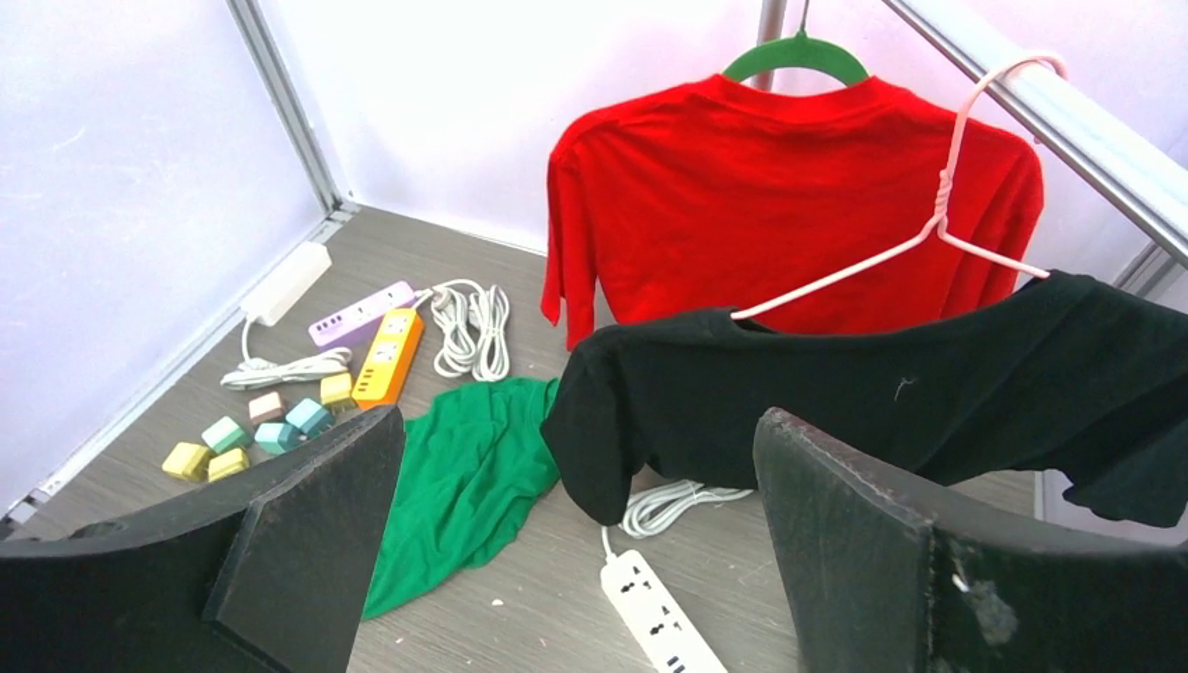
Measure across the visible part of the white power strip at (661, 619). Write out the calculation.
Actual size ≈ 5.1 cm
Edge pixels: (636, 638), (678, 607)
Size in pixels = √((678 − 636)² + (638 − 607)²) = 52 px
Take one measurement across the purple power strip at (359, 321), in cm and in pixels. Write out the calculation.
Actual size ≈ 15.4 cm
Edge pixels: (315, 343), (413, 295)
Size in pixels = √((413 − 315)² + (343 − 295)²) = 109 px
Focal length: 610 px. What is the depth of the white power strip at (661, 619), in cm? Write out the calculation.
Depth = focal length × actual size / size in pixels = 610 × 5.1 / 52 = 59.8 cm
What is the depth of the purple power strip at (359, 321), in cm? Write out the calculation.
Depth = focal length × actual size / size in pixels = 610 × 15.4 / 109 = 86.2 cm
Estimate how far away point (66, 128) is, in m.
0.732
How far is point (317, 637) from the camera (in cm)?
10.3
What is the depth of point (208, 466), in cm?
75.9
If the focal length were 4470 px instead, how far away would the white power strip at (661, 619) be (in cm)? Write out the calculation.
Depth = focal length × actual size / size in pixels = 4470 × 5.1 / 52 = 438.4 cm
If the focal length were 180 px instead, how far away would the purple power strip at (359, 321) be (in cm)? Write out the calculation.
Depth = focal length × actual size / size in pixels = 180 × 15.4 / 109 = 25.4 cm
